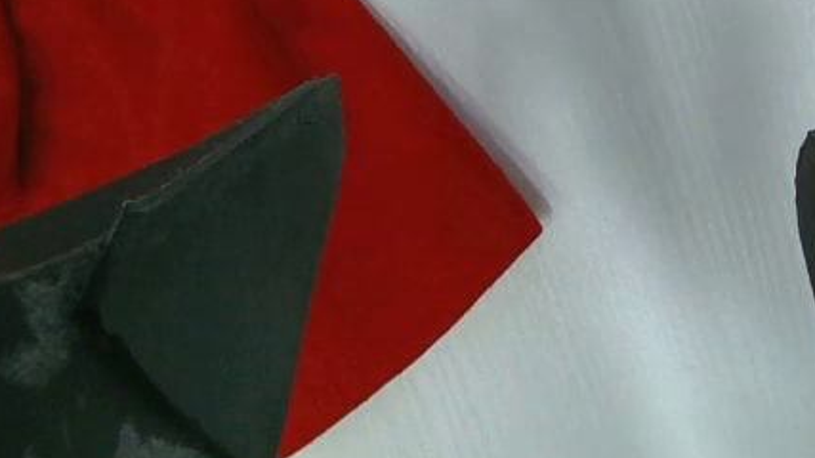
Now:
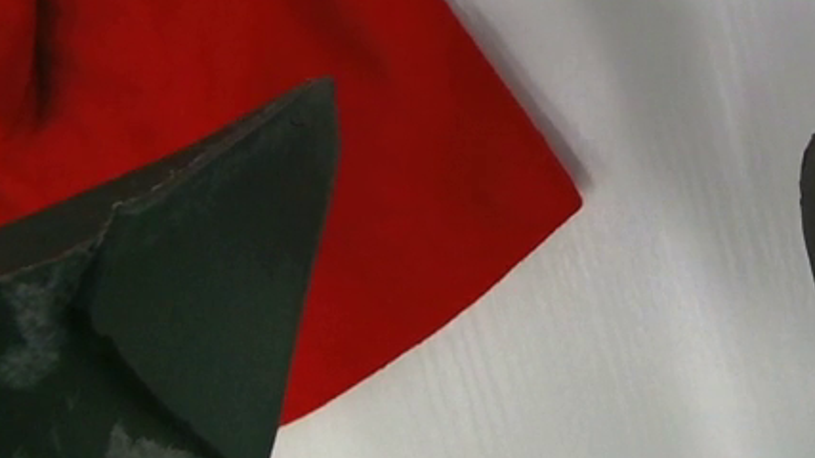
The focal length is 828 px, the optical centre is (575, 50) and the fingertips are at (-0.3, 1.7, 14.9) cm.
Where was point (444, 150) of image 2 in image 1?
[411, 190]
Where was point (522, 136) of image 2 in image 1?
[482, 171]
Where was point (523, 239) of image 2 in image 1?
[490, 266]
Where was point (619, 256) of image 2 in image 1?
[579, 276]
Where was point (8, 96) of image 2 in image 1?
out of view
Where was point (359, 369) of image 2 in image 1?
[344, 403]
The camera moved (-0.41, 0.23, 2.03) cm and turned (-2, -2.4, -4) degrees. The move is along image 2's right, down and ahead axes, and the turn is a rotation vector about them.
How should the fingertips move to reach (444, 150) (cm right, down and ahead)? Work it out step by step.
In image 1: (411, 190)
Lens distortion: small
Without the rotation = (411, 190) rotated by (2, 2.4, 4) degrees = (439, 149)
Disparity in x = 439 - 444 = -5 px, too small to triangulate
Depth ≈ 21.5 cm
Right of the camera = (x - centre x) * depth / focal length = (444 - 575) * 21.5 / 828 = -3.4 cm
Down from the camera = (y - centre y) * depth / focal length = (150 - 50) * 21.5 / 828 = 2.6 cm
Offset = (right, down, depth) - fingertips = (-3.4, 2.6, 21.5) - (-0.3, 1.7, 14.9) = (-3.1, 0.9, 6.6) cm
Between the fingers? no
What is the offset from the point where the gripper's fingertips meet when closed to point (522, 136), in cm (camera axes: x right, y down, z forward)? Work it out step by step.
In image 1: (482, 171)
Lens distortion: small, but the point shifts too little to triangulate reliably
Depth ≈ 20.9 cm
Right of the camera = (x - centre x) * depth / focal length = (522 - 575) * 20.9 / 828 = -1.3 cm
Down from the camera = (y - centre y) * depth / focal length = (136 - 50) * 20.9 / 828 = 2.2 cm
Offset = (right, down, depth) - fingertips = (-1.3, 2.2, 20.9) - (-0.3, 1.7, 14.9) = (-1.0, 0.5, 6.0) cm
Between the fingers? no
